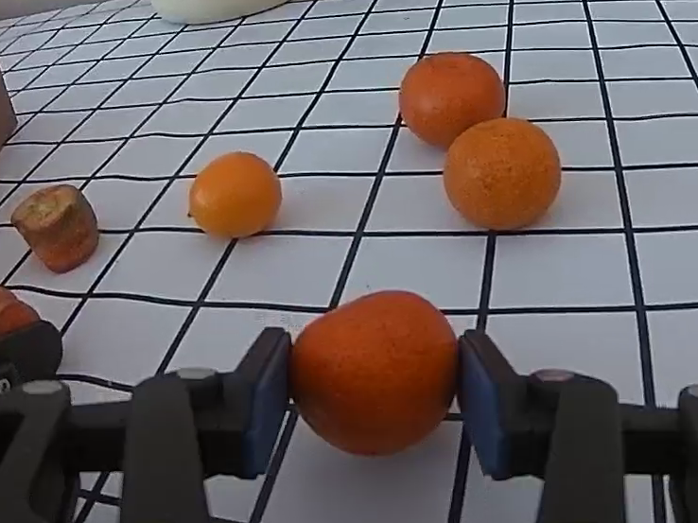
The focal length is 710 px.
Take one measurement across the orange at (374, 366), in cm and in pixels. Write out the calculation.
Physical size: about 3.2 cm
Edges: (374, 292), (374, 456)
Size in pixels = 456 - 292 = 164 px
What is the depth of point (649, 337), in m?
0.184
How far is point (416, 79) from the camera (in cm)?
28.2
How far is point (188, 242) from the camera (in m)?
0.261
